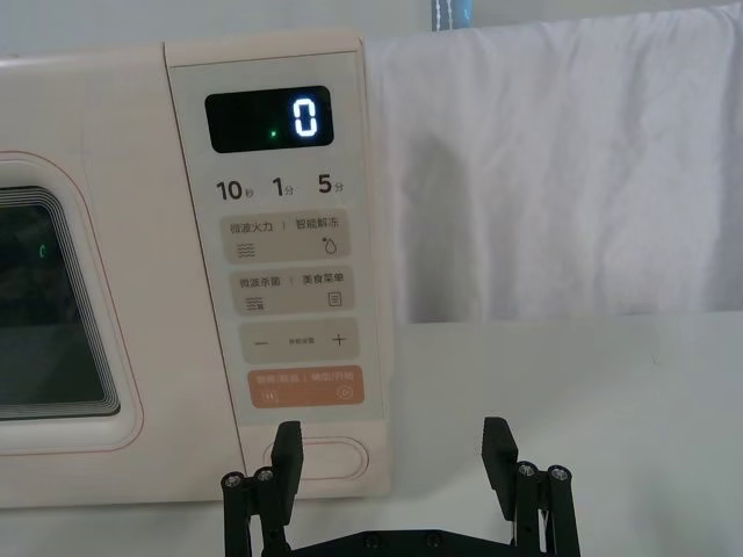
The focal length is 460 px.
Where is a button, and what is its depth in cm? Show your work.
Pixel: (318, 339)
Endpoints: (241, 344), (358, 338)
Apparent size = √((358 - 241)² + (344 - 338)²) = 117 px
Physical size ≈ 5.9 cm
Depth = focal length · physical size / apparent size = 460 · 5.9 / 117 = 23.2 cm
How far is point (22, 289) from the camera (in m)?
0.229
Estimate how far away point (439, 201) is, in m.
0.538
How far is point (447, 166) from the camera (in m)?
0.525
